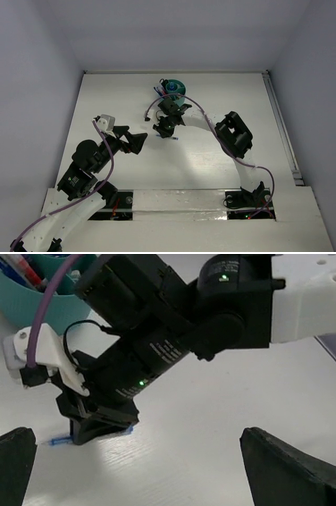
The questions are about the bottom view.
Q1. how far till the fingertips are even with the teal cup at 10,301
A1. It's 11.9 in.

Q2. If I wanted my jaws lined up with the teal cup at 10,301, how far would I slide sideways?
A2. Roughly 7.0 in to the left for the teal cup at 10,301.

